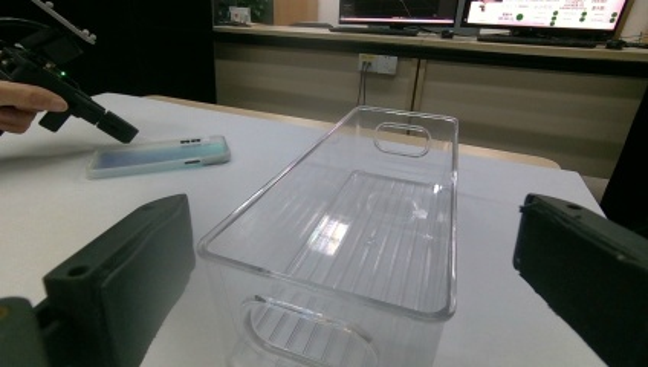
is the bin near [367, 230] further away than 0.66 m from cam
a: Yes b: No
b

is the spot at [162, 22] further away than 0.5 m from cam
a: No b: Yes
b

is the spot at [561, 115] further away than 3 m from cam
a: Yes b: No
b

